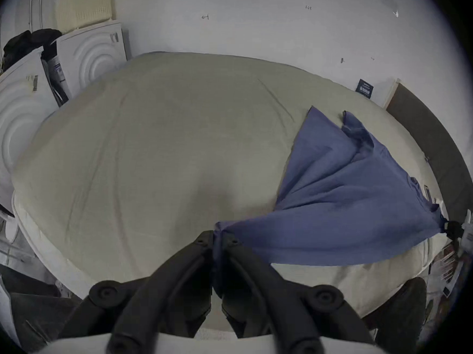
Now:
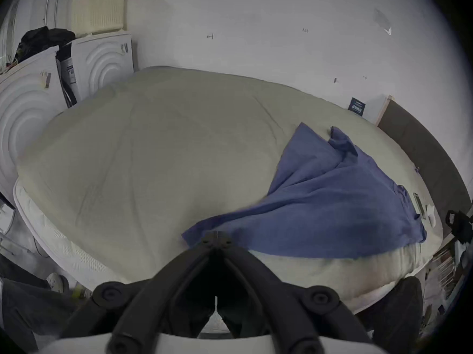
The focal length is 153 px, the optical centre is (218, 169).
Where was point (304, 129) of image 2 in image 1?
[315, 114]
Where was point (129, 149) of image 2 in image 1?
[115, 150]
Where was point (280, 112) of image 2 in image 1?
[287, 95]
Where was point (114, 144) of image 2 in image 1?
[100, 145]
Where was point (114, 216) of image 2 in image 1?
[102, 233]
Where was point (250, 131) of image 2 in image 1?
[254, 119]
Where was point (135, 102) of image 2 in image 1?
[125, 93]
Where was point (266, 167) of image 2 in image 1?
[275, 164]
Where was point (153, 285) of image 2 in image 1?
on the gripper
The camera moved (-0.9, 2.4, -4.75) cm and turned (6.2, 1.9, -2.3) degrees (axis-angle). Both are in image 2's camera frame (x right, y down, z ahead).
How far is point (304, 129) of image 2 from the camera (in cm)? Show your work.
Match in image 1: (315, 114)
Lens distortion: too large to triangulate
Depth by eye ≈ 39.6 cm
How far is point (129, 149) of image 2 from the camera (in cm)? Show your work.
Match in image 1: (115, 150)
Lens distortion: too large to triangulate
Depth by eye ≈ 28.1 cm
